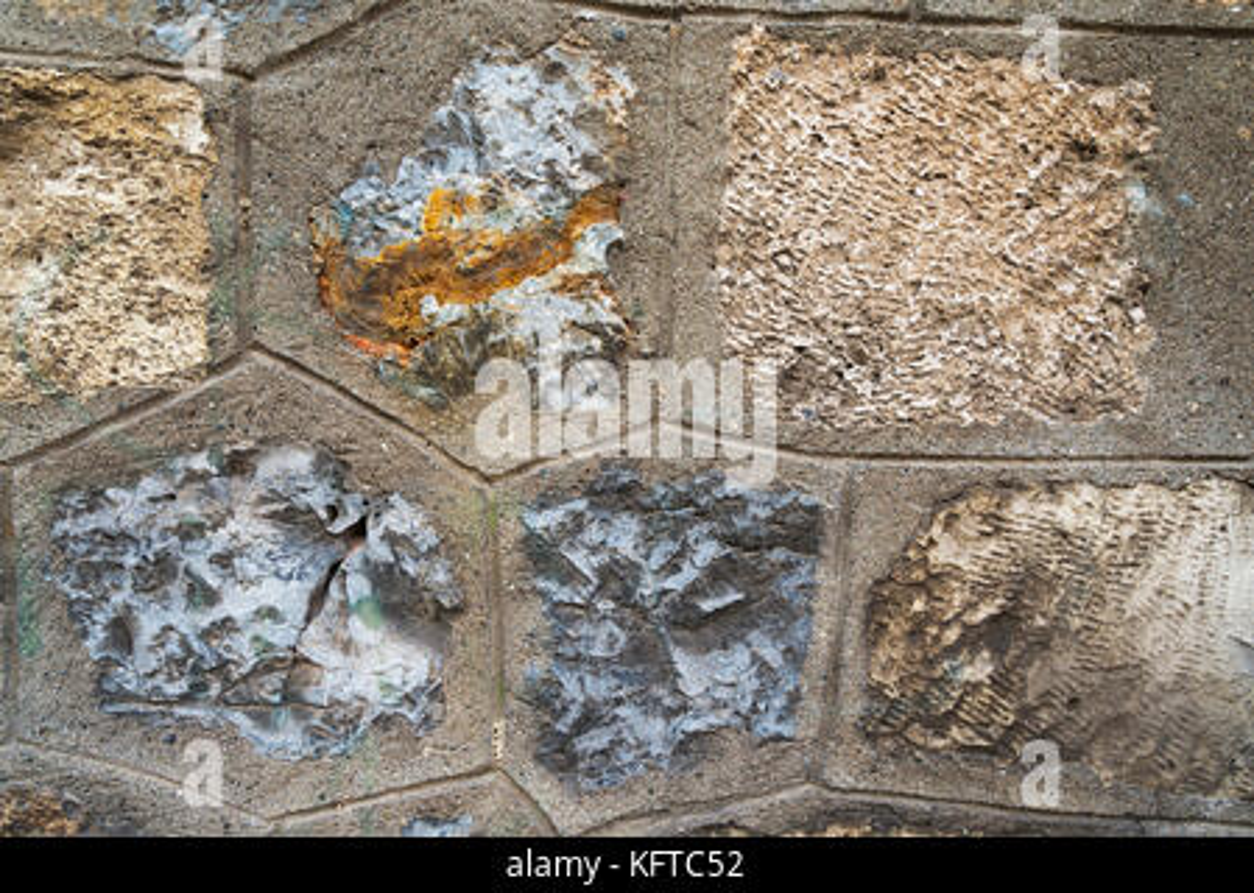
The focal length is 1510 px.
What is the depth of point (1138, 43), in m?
1.062
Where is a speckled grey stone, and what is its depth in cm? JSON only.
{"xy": [668, 618], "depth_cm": 112.3}
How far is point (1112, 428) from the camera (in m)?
1.100
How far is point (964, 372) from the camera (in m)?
1.092
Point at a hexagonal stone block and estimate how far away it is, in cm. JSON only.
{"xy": [255, 595], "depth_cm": 111.2}
